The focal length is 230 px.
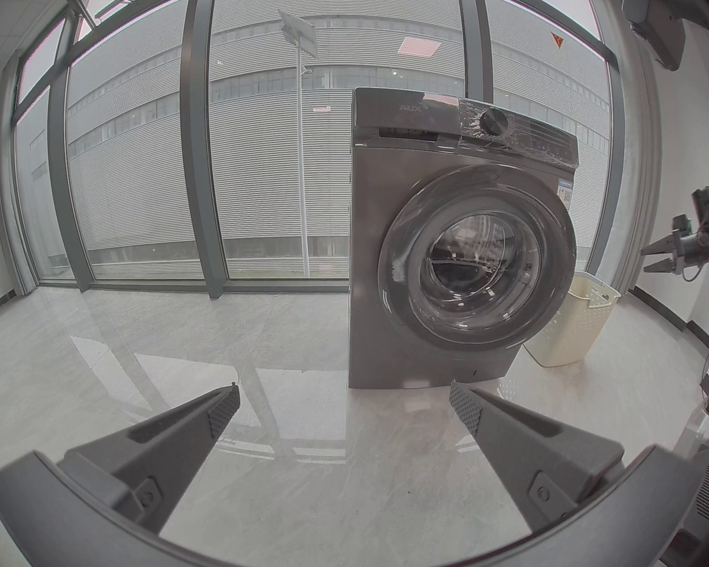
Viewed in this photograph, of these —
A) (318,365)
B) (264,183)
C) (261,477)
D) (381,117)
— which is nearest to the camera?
(381,117)

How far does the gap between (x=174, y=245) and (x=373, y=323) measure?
4.576 ft

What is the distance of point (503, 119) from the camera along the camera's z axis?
35.1 centimetres

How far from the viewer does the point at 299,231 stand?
122.7 cm

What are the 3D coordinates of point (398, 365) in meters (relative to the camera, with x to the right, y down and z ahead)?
(0.136, 0.249, 0.665)

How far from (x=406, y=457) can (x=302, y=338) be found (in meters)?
0.62

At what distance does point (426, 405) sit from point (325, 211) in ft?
3.34

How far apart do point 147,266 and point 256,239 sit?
92.6 cm

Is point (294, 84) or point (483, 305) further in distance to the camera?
point (294, 84)

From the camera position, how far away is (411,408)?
0.67 m

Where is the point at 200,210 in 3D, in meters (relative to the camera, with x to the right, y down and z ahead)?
(-0.796, -0.380, 0.986)

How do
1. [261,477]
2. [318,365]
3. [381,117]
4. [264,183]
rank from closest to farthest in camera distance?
[381,117], [261,477], [318,365], [264,183]

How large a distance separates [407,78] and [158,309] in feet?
6.19

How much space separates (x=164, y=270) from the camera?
1273mm

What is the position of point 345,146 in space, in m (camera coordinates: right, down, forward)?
(-0.039, -0.696, 1.030)

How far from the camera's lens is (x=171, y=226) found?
1.13 meters

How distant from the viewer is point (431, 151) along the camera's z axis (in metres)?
0.40

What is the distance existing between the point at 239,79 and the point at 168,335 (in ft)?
4.46

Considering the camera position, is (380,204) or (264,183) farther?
(264,183)

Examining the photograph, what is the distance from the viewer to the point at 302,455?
20.31 inches

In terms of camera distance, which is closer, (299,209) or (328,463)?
(328,463)

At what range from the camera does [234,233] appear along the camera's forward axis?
120.3cm

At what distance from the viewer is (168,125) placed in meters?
0.84
